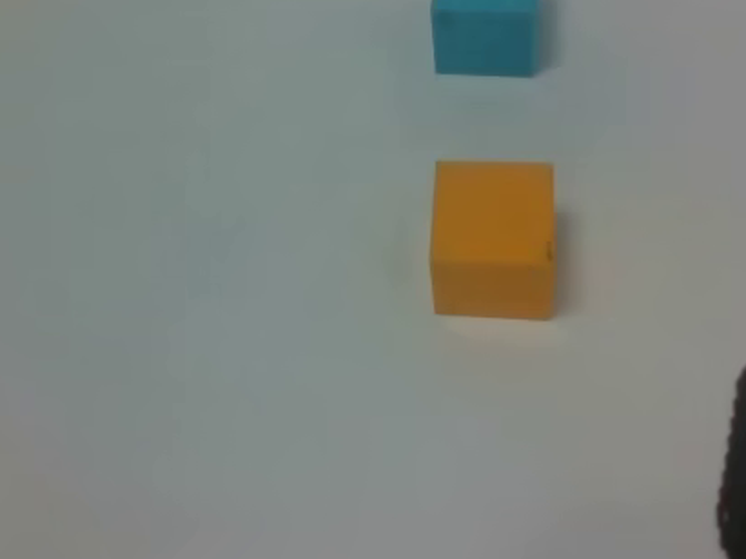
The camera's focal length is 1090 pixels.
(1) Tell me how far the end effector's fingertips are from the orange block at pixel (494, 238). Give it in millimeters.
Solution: The distance separating the orange block at pixel (494, 238) from the fingertips is 243 mm.
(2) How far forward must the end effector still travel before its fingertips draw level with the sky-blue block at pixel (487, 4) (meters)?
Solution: Only counting the approach direction, the sky-blue block at pixel (487, 4) is forward of the fingertip plane by 0.30 m.
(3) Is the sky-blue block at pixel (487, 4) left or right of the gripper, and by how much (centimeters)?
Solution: The horizontal offset in the image from the tool tip to the sky-blue block at pixel (487, 4) is 8 cm to the right.
